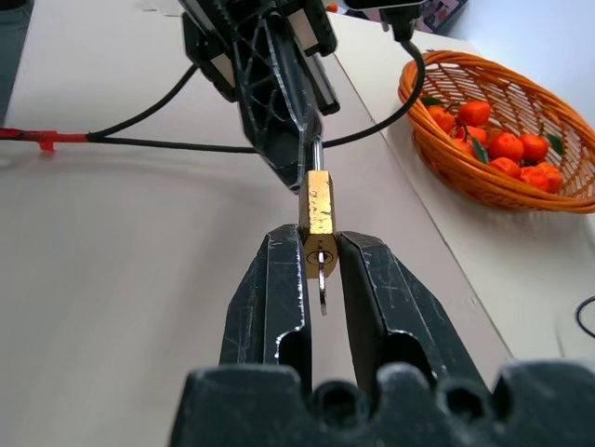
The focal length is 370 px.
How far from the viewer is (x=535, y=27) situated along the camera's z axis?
662 millimetres

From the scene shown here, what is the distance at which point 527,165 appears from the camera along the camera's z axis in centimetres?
46.3

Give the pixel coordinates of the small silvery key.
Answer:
[323, 283]

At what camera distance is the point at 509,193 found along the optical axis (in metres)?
0.351

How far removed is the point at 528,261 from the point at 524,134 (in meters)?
0.187

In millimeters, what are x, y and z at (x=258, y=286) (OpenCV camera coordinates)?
(-7, 12, 70)

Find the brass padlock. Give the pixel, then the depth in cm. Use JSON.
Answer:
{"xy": [317, 206], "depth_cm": 10.5}

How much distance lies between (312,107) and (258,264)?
82 mm

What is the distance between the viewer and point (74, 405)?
0.639 feet

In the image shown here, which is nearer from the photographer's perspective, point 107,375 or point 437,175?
point 107,375

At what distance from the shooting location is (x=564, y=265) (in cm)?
40.5

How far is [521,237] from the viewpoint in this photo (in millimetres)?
411

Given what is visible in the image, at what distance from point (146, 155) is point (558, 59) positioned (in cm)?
68.9

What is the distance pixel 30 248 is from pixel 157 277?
0.267 ft

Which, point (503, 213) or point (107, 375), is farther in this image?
point (503, 213)

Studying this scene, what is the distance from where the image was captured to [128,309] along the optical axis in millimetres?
234

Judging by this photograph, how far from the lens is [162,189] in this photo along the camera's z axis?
11.65 inches

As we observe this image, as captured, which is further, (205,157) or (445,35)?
(445,35)

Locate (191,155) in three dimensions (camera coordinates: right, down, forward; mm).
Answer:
(-90, -58, 326)
